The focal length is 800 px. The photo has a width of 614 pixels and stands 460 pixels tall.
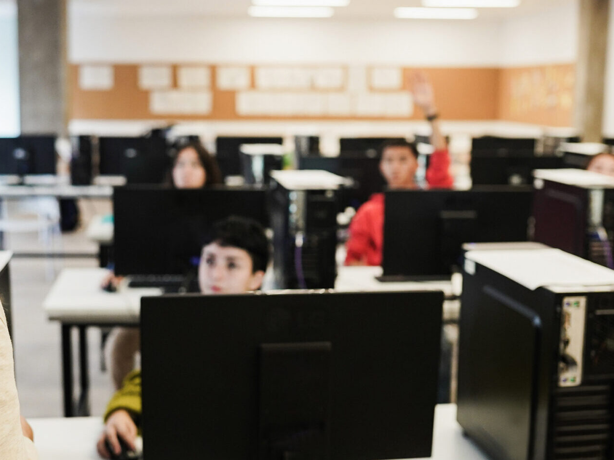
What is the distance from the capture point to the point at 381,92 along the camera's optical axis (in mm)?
11959

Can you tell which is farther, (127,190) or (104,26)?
(104,26)

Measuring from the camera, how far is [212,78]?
11565mm

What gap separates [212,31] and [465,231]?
29.4ft

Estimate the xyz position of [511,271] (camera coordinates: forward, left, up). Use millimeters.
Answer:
(1542, -379, -78)

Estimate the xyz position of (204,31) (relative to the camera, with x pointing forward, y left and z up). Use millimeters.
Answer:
(11354, 1461, 2831)

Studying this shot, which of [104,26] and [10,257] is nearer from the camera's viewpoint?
[10,257]

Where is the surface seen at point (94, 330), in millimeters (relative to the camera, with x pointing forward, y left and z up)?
(4636, 1250, -592)

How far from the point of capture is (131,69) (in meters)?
11.3

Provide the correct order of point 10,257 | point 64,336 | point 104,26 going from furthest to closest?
point 104,26 > point 64,336 > point 10,257

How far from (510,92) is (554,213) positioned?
911cm

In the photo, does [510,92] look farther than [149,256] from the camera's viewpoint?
Yes

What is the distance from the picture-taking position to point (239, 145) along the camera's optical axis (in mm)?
6878

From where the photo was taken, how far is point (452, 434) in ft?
5.90

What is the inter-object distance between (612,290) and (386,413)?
438mm

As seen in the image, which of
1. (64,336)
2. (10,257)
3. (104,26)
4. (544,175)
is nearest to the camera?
(10,257)

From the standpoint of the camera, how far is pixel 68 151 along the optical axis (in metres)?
8.05

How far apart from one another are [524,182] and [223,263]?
3345 mm

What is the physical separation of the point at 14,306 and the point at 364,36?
7817 mm

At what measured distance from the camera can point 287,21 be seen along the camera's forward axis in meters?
11.5

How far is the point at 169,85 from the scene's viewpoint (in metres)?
11.4

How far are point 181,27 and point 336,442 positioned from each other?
10.6 metres

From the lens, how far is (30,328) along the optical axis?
466 centimetres
